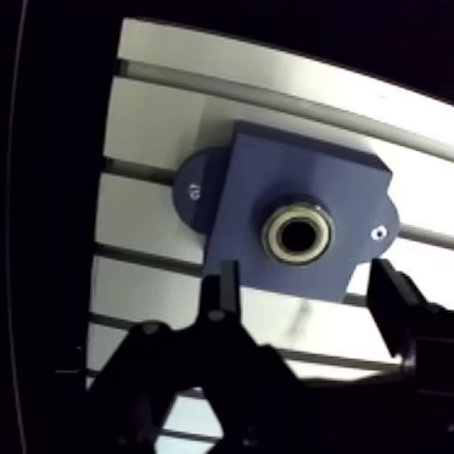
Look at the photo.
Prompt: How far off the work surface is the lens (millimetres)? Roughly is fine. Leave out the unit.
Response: 221

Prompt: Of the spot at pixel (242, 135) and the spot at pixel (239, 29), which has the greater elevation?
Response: spot at pixel (242, 135)

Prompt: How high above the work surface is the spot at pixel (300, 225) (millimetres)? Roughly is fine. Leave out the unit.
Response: 28

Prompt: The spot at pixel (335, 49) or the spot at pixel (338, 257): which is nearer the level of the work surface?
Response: spot at pixel (335, 49)

